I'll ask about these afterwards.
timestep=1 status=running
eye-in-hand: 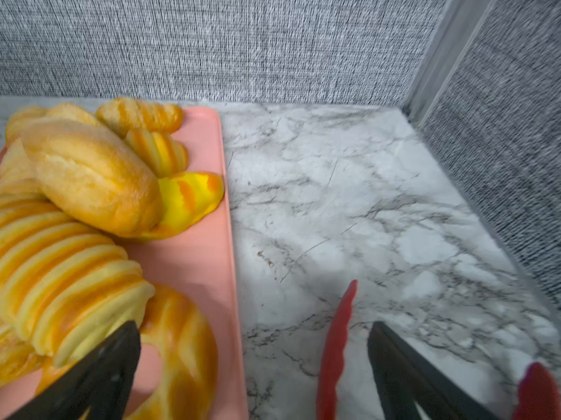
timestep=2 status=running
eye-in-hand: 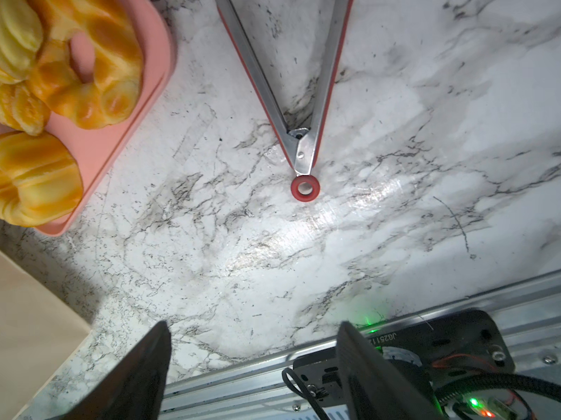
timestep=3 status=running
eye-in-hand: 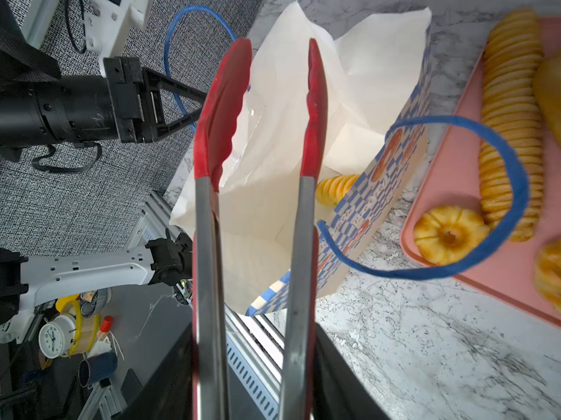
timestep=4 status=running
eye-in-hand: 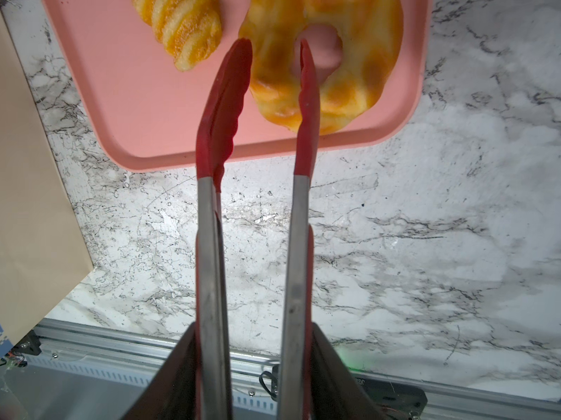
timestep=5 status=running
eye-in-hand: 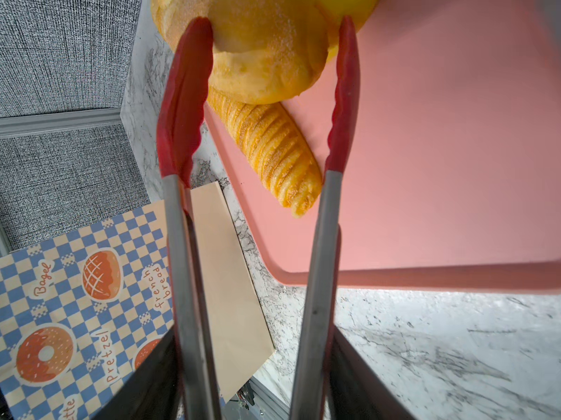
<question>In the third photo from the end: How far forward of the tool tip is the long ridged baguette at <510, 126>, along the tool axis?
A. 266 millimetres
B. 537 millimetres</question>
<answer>A</answer>
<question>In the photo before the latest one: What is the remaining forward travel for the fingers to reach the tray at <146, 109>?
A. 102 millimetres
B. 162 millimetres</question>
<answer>B</answer>
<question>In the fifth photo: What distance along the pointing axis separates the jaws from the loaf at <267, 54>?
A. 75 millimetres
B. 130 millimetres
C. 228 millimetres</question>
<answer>A</answer>
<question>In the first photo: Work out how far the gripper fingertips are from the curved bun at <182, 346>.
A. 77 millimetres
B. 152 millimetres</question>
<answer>A</answer>
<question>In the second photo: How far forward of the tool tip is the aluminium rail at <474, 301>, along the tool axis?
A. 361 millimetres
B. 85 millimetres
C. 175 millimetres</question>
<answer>B</answer>
